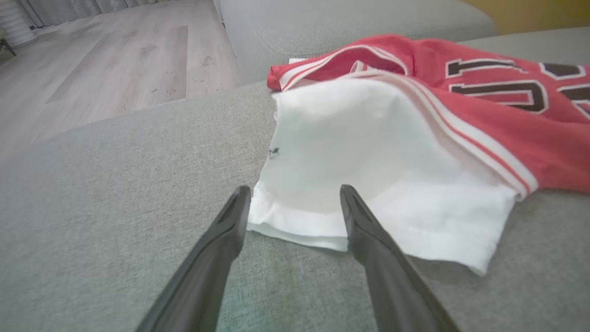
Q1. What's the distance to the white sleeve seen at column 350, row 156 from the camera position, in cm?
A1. 11.7 cm

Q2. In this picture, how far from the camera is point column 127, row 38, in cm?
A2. 161.1 cm

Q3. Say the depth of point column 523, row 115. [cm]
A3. 11.6 cm

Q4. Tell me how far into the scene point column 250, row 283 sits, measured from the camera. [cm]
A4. 10.4 cm

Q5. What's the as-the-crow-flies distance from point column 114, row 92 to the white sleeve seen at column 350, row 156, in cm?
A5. 136.4 cm

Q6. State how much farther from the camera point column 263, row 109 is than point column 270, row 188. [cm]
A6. 8.0 cm

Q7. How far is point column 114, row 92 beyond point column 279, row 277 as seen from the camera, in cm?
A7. 95.3 cm

